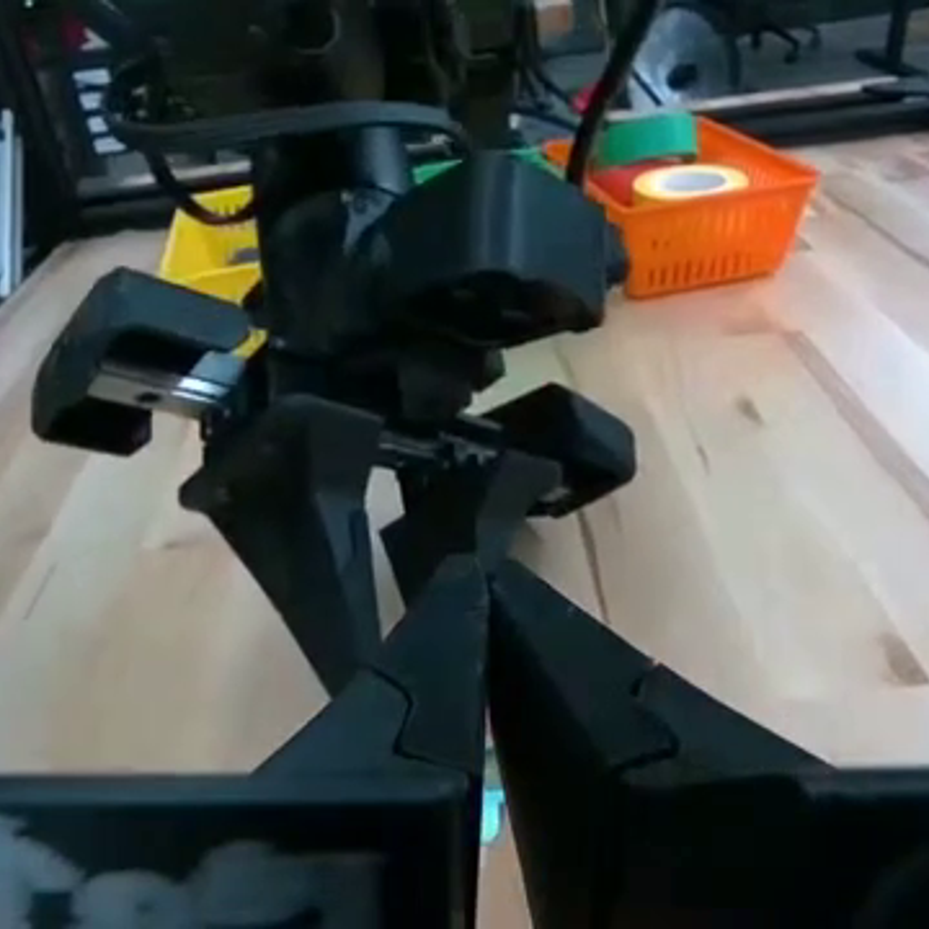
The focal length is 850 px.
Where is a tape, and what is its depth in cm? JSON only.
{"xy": [685, 181], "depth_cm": 46.1}
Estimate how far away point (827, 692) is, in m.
0.240
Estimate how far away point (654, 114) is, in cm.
49.5
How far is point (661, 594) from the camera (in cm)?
27.9
